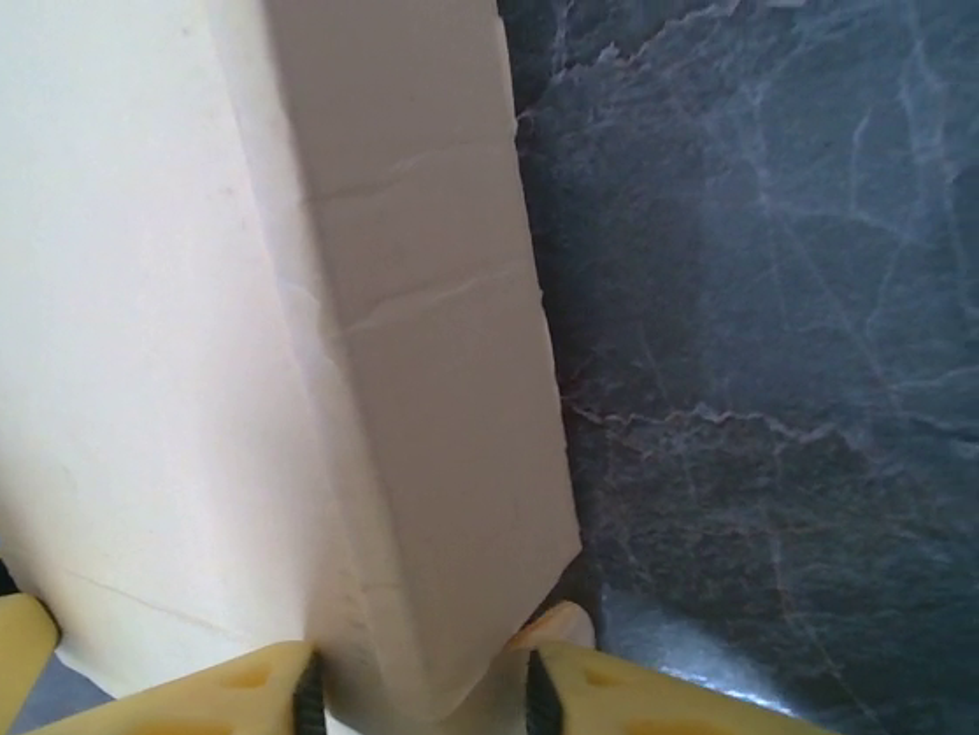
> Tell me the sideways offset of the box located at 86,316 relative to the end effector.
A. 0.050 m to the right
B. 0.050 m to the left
B
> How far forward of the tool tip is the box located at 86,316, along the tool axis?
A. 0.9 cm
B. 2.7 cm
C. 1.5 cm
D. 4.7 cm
B
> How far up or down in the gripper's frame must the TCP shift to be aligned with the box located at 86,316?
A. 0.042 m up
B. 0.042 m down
A
